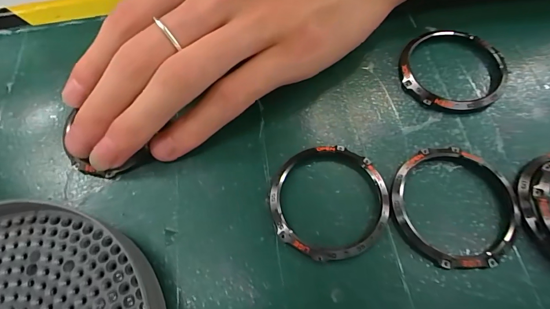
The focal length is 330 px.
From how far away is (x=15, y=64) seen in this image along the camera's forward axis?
0.179m

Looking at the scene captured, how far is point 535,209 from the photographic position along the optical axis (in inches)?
4.87

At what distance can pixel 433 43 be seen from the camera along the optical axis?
6.41 inches

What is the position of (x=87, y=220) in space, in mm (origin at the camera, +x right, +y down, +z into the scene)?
(-75, 26, 131)

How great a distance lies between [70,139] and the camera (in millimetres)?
143

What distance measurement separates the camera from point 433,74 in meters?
0.155

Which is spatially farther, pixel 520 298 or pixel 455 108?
pixel 455 108

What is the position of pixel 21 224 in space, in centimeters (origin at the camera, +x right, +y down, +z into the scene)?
(-10.2, 2.8, 13.2)

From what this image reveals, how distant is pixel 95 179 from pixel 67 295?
0.049m

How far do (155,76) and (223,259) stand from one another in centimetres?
7.7

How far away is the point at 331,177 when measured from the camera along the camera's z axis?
0.452 feet

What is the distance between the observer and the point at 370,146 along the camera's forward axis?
14.4cm

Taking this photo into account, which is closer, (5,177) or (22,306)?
(22,306)

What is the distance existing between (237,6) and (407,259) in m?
0.118

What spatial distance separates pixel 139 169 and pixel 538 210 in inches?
6.38

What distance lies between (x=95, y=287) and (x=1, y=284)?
3.7cm

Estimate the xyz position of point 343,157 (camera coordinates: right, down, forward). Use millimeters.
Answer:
(29, 1, 140)

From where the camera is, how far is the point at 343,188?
0.445 ft

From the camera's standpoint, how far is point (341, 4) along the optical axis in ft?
0.463

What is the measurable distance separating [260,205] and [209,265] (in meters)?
0.031

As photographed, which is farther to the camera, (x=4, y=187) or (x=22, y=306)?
(x=4, y=187)
